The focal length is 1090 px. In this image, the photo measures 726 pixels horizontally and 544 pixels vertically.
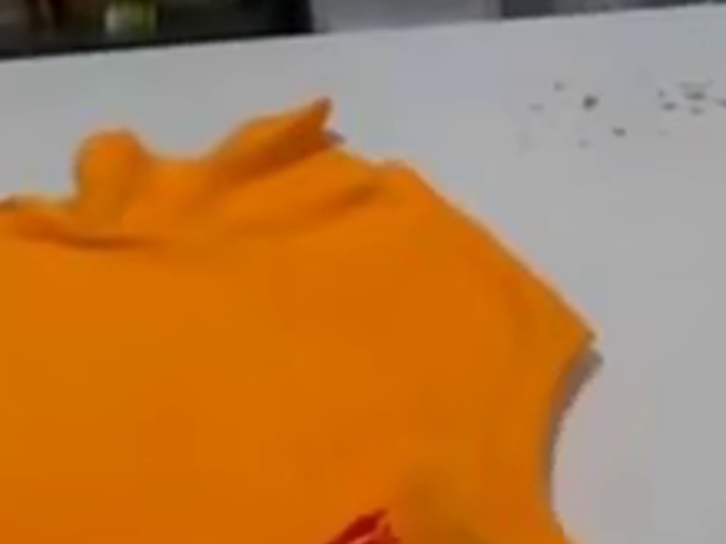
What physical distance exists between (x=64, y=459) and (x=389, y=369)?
4.35 inches

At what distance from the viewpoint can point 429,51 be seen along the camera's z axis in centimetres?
66.2

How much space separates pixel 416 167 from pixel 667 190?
12.1cm

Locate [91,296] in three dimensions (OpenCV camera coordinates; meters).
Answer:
(-0.107, 0.011, 0.445)

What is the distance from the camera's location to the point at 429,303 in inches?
16.15

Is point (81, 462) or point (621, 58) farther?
point (621, 58)

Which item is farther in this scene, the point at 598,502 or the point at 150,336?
the point at 150,336

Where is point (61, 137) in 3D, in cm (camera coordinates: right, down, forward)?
(-16.0, -7.1, 60.7)

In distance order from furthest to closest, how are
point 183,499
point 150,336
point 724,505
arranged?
point 150,336
point 183,499
point 724,505

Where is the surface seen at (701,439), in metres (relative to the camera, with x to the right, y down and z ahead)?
(0.106, 0.052, 0.329)

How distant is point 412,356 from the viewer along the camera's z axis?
0.382 metres

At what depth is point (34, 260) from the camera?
1.558 feet

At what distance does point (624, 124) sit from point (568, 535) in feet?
0.955

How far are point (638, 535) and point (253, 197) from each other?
264 mm

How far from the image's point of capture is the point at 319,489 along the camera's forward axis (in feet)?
1.072

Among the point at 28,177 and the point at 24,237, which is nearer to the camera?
the point at 24,237

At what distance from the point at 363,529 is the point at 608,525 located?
71 mm

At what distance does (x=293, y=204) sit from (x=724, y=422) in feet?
0.743

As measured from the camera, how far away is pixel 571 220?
46.3 cm

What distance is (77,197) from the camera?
1.693ft

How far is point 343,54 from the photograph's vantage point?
26.69 inches

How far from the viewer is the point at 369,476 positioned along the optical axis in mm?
328

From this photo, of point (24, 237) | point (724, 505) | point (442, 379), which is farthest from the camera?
point (24, 237)
